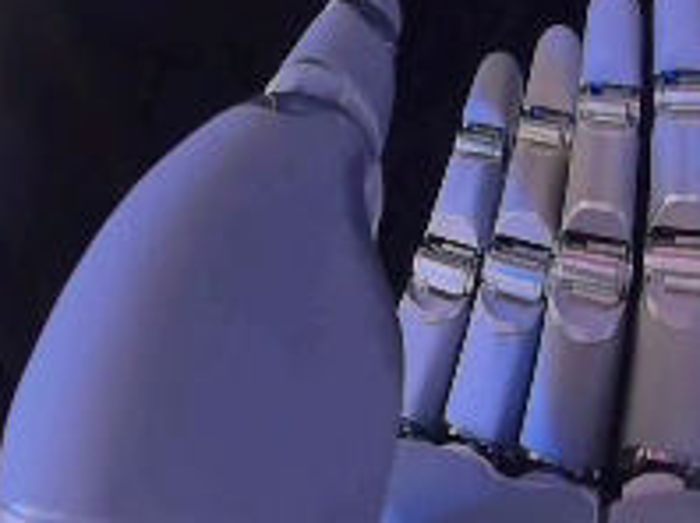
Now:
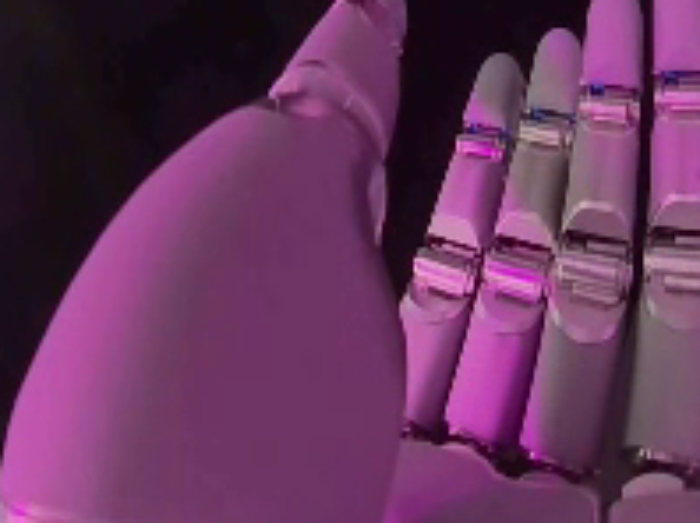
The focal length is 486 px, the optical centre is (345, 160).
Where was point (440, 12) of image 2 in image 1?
[471, 55]
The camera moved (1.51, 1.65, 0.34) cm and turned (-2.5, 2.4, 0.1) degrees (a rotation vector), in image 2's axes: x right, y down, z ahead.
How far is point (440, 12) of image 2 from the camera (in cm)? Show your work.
Match in image 1: (471, 55)
Lens distortion: too large to triangulate
Depth by eye ≈ 58.6 cm
